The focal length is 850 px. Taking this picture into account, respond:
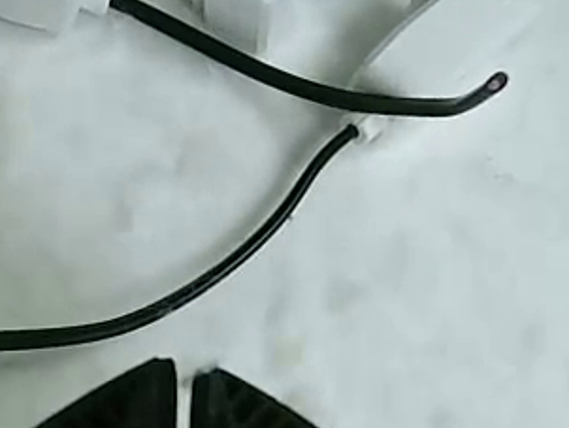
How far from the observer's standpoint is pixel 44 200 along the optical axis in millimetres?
218

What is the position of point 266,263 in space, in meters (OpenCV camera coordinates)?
(-0.005, 0.013, 0.222)

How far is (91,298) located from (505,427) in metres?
0.110

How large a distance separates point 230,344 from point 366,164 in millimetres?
65

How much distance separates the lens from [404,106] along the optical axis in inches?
8.76

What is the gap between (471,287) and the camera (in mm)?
229

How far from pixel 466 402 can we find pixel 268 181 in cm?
7.7

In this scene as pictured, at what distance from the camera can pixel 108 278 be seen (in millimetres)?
213

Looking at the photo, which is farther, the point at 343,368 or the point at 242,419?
the point at 343,368

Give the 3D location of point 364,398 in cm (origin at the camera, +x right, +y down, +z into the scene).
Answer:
(2.0, 4.6, 21.2)

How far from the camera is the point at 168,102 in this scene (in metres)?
0.235

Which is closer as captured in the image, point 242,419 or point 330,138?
point 242,419

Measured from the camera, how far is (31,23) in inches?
9.12

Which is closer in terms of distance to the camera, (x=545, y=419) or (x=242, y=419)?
(x=242, y=419)

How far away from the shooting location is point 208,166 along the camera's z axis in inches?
9.05

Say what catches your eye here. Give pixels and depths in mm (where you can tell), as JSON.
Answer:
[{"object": "loose black cord", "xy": [161, 310]}, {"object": "plug", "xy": [439, 0], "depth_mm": 233}]

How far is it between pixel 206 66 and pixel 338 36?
4.1cm

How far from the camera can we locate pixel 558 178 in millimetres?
247
